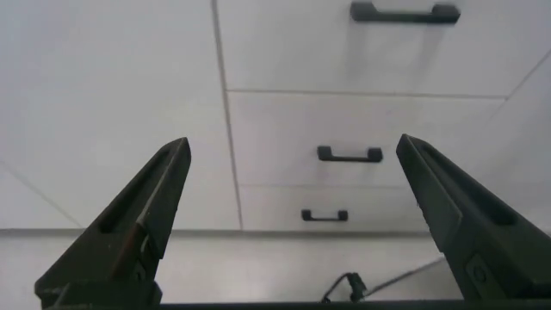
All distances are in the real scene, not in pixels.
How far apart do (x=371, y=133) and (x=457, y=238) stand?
0.370m

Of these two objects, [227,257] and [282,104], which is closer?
[282,104]

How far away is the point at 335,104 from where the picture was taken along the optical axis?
15.45 inches

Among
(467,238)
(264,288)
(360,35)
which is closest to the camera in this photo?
(467,238)

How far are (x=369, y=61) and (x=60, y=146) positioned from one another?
47.2 cm

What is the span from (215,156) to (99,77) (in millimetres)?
198

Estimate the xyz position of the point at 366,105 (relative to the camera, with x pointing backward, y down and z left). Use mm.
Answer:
(-395, -73, -130)

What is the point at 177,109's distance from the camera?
1.284 feet

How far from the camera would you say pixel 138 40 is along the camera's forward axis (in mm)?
310

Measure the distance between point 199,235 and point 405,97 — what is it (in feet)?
2.032

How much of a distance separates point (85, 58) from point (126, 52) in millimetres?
49

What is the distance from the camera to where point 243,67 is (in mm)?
342

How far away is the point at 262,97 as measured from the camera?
38.0 cm

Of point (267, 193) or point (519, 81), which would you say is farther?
point (267, 193)

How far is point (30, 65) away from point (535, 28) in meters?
0.583

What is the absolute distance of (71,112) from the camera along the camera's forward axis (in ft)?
1.267

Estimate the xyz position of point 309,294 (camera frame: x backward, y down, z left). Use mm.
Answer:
(-705, 345, -91)

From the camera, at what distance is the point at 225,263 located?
734 mm

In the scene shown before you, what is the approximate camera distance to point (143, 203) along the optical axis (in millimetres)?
89

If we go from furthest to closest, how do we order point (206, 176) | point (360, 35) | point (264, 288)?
point (264, 288)
point (206, 176)
point (360, 35)

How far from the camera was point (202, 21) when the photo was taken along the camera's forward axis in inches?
11.69

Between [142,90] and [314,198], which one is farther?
[314,198]

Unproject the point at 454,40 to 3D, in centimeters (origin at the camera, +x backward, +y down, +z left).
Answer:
(-32.4, -13.6, -21.0)
